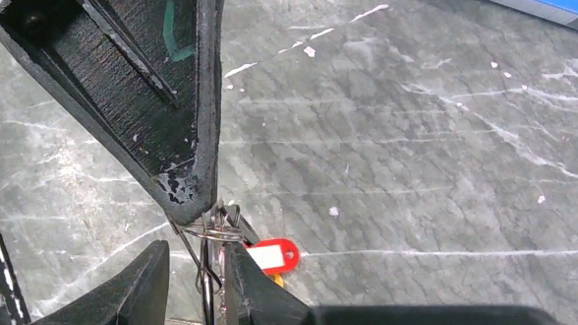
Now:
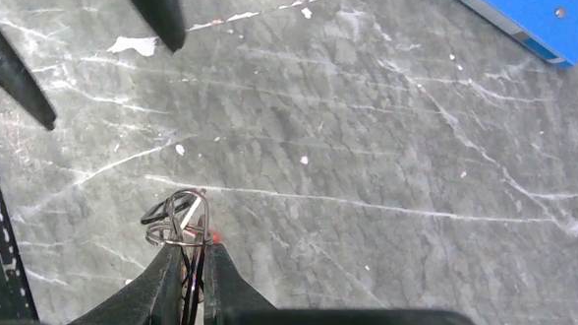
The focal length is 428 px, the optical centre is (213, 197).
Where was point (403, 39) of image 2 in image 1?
[428, 57]
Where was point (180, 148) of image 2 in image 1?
hidden
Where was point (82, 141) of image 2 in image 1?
[91, 225]
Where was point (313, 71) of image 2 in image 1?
[327, 111]
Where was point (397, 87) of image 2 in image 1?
[432, 110]
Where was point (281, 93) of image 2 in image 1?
[295, 141]
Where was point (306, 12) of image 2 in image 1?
[309, 51]
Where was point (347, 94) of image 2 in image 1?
[372, 129]
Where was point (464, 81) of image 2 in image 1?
[516, 89]
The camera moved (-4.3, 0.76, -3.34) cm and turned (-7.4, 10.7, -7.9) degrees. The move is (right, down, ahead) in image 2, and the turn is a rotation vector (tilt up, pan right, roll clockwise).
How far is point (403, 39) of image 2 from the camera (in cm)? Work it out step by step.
Match in image 1: (428, 57)
Lens distortion: small
Without the rotation = (428, 57) rotated by (7.4, -10.7, 7.9) degrees = (363, 32)
Shift in x = 363 - 403 = -40 px
Pixels from centre = 363 - 213 = 150 px
Depth = (focal length · move right - pixels from centre · move ahead) / shift = (428 · (-4.3) - 150 · (-3.34)) / (-40) = (-1840.4 - (-501)) / (-40) = -1339.4 / (-40) = 33.5 cm
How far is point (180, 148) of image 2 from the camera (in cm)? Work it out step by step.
Match in image 1: hidden, so can't triangulate
Depth by eye ≈ 31.8 cm
